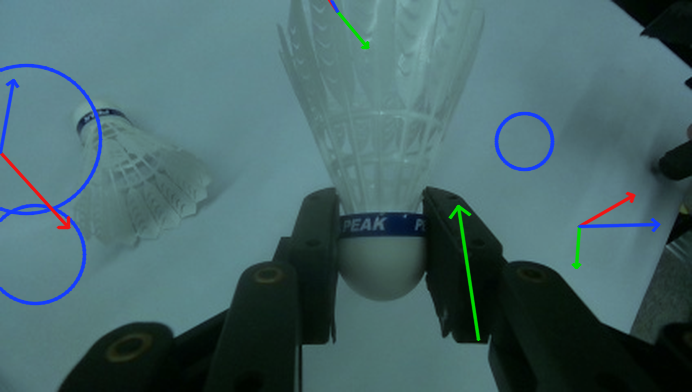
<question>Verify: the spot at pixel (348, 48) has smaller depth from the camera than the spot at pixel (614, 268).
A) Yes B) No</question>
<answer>A)</answer>
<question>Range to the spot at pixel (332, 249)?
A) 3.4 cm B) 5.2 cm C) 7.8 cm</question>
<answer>C)</answer>
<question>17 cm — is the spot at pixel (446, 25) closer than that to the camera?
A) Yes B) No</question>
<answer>A)</answer>
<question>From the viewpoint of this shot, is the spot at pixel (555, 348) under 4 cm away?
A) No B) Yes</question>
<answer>A)</answer>
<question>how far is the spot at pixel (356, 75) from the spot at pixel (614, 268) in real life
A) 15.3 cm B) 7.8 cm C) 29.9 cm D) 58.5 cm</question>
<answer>C)</answer>
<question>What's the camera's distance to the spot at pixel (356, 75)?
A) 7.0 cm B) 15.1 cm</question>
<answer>A)</answer>
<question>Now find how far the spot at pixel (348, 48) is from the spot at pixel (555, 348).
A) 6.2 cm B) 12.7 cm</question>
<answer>A)</answer>
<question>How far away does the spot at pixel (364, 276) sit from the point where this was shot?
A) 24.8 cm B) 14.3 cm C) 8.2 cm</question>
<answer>C)</answer>
